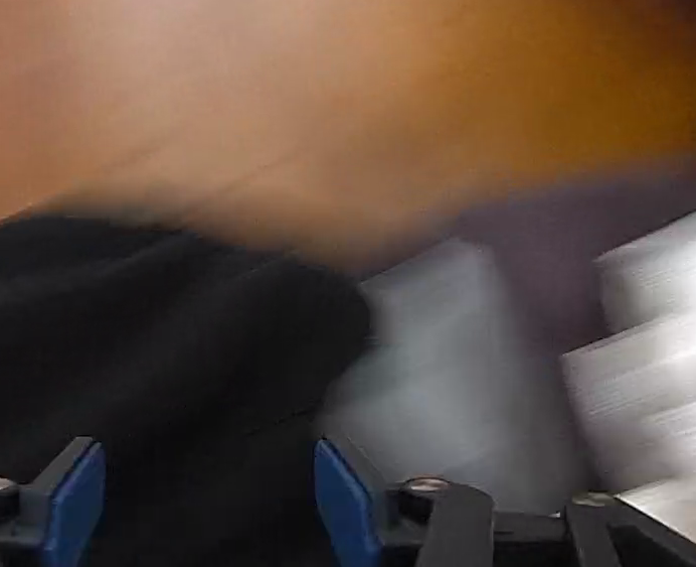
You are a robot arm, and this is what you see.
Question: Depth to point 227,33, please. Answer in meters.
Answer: 0.838

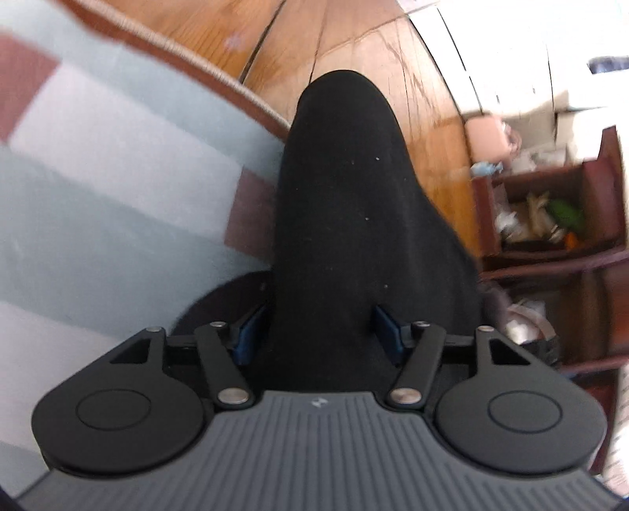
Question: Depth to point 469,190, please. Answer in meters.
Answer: 1.207

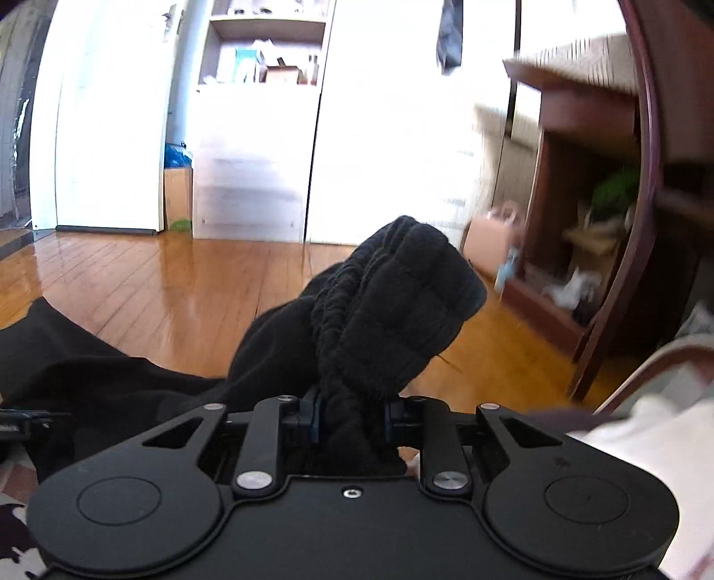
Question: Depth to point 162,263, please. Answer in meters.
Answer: 0.923

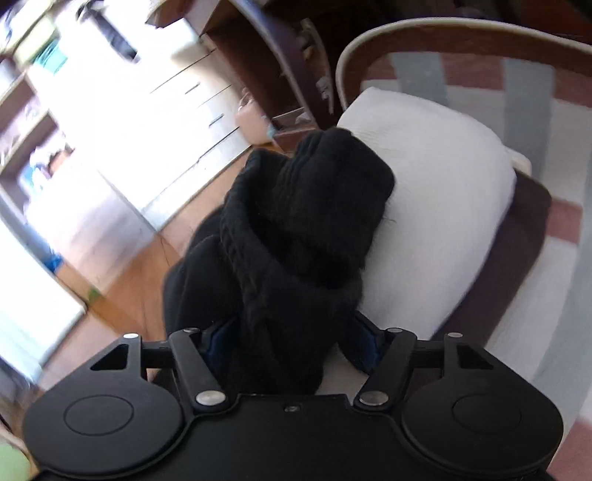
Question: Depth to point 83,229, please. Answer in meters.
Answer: 1.119

